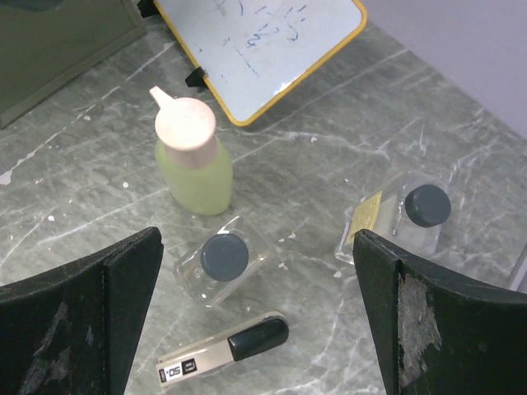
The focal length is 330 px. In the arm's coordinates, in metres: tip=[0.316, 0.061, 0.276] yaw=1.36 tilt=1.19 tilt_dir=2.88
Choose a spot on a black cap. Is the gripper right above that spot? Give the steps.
Black cap: at (426, 205)
Going straight down, the gripper lands at: (249, 255)
Gap right in the image ≈ 0.150 m
Gap up in the image ≈ 0.044 m
Image right, in the arm's axes = (cos(yaw), sin(yaw)) = (cos(1.36), sin(1.36)) = (0.209, 0.978)
Image up, in the arm's axes = (-sin(yaw), cos(yaw)) = (-0.978, 0.209)
Move = gap right × image right + gap up × image up = 0.150 × (0.209, 0.978) + 0.044 × (-0.978, 0.209) = (-0.012, 0.156) m
New position = tip + move = (0.316, 0.061) + (-0.012, 0.156) = (0.304, 0.217) m
Distance to move = √((-0.012)² + 0.156²) = 0.156 m
Lined up (within 0.02 m)? 0.156 ≥ 0.02, so no
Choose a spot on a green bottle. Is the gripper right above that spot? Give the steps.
Green bottle: at (193, 160)
Going straight down, the gripper lands at: (249, 255)
Gap right in the image ≈ -0.047 m
Gap up in the image ≈ 0.080 m
Image right, in the arm's axes = (cos(yaw), sin(yaw)) = (cos(1.36), sin(1.36)) = (0.209, 0.978)
Image up, in the arm's axes = (-sin(yaw), cos(yaw)) = (-0.978, 0.209)
Move = gap right × image right + gap up × image up = -0.047 × (0.209, 0.978) + 0.080 × (-0.978, 0.209) = (-0.088, -0.029) m
New position = tip + move = (0.316, 0.061) + (-0.088, -0.029) = (0.228, 0.032) m
Distance to move = √((-0.088)² + (-0.029)²) = 0.093 m
Lined up (within 0.02 m)? 0.093 ≥ 0.02, so no
